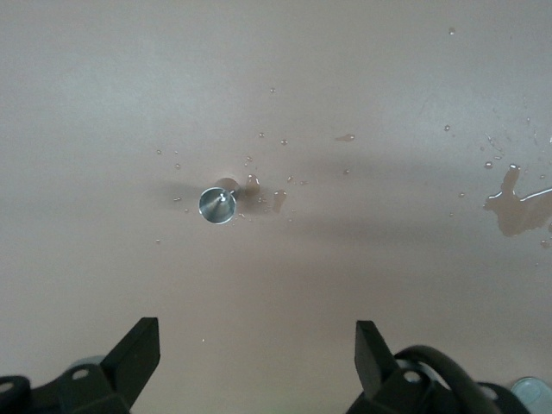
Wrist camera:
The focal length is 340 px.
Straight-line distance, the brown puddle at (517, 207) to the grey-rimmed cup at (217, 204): 51 centimetres.
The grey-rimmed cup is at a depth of 44 centimetres.
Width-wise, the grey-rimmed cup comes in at 5 centimetres.
